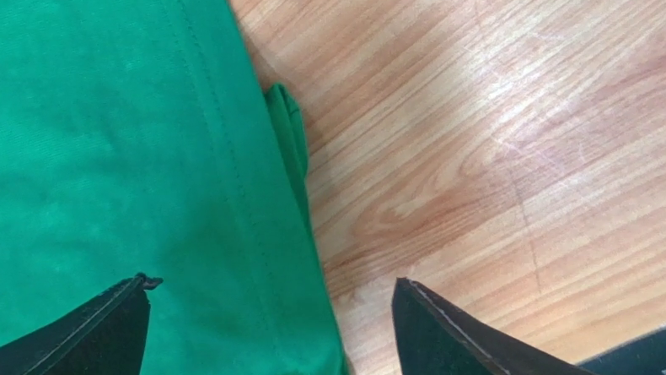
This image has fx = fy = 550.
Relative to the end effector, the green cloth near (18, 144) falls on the left.
